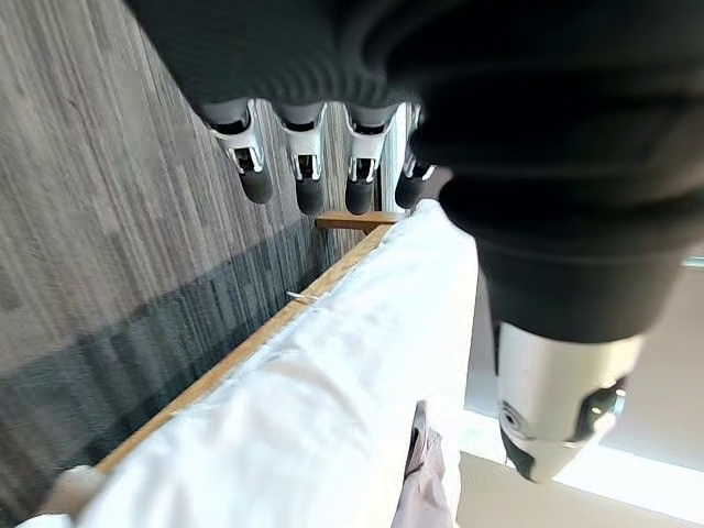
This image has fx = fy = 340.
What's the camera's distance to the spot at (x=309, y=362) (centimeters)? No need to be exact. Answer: It's 51 cm away.
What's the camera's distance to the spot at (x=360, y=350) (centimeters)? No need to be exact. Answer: It's 56 cm away.
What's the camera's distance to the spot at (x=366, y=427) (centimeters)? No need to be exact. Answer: It's 43 cm away.
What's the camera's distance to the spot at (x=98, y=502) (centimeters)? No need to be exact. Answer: It's 32 cm away.
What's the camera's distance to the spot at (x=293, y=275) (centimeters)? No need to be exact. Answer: It's 119 cm away.
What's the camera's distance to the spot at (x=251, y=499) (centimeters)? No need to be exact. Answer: It's 33 cm away.
